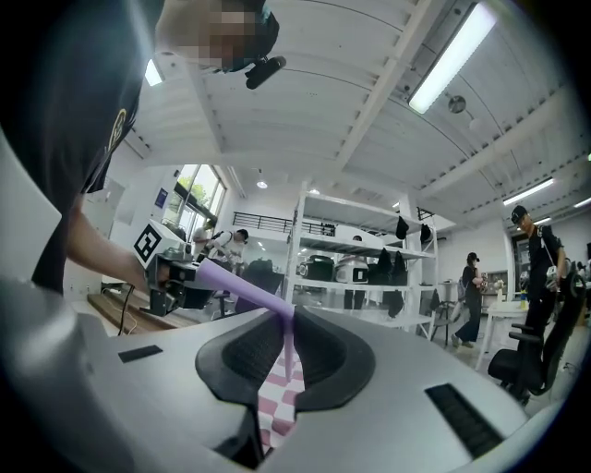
- The spot at pixel (226, 210) from the spot at pixel (318, 238), distance? Report lengths in m. Just the number.
= 6.07
- depth of the spot at pixel (186, 212)
Report lengths in m. Just the number.
= 3.95
- Out of the spot at pixel (422, 197) and the spot at pixel (226, 210), which one is the farther away?
= spot at pixel (226, 210)
- the spot at pixel (318, 238) further than 1.7 meters from cam
Yes or no?
= No.
- Which has more distance from the camera: the spot at pixel (342, 115) or the spot at pixel (408, 192)?
= spot at pixel (408, 192)
